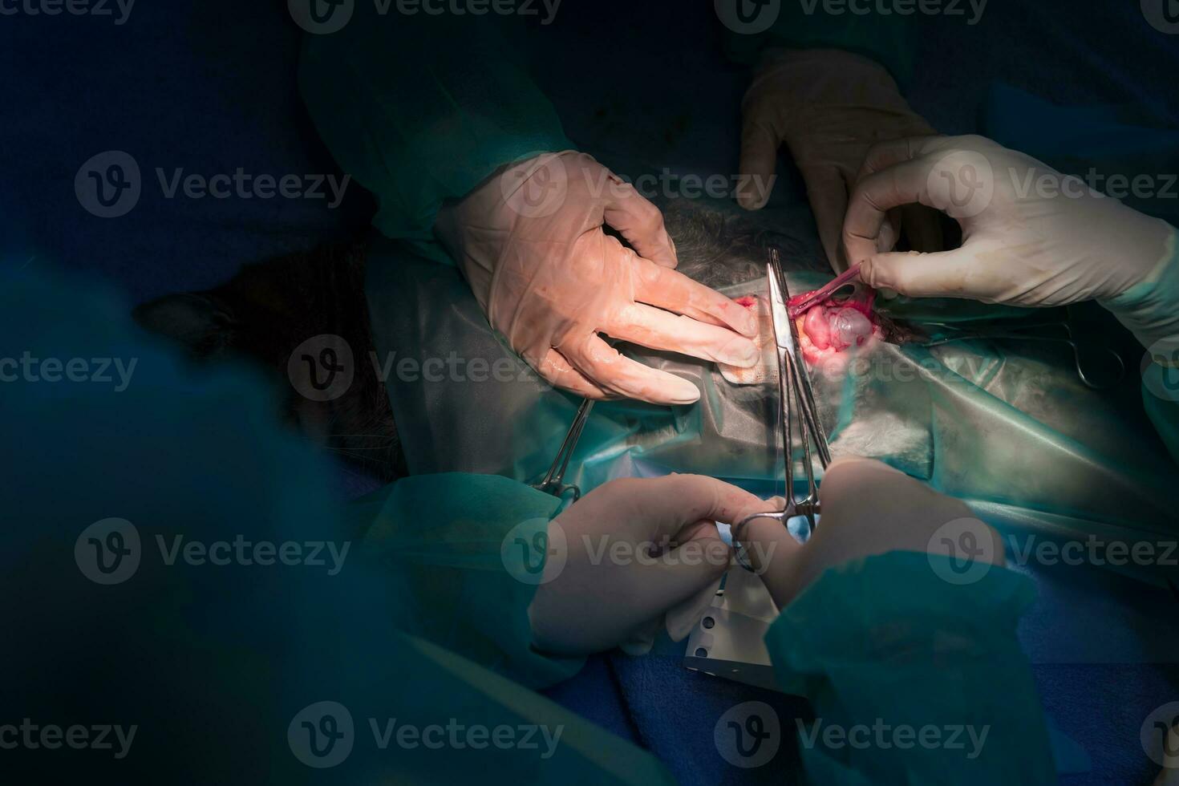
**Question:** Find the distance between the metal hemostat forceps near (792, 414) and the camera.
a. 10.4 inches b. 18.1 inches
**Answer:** b

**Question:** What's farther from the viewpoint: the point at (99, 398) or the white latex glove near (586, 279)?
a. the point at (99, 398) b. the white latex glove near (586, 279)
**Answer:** b

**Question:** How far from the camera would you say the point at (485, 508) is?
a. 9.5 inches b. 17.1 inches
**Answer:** b

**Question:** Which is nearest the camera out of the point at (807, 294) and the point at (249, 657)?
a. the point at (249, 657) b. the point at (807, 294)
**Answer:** a

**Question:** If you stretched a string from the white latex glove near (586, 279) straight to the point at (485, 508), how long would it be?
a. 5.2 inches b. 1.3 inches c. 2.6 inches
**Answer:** a

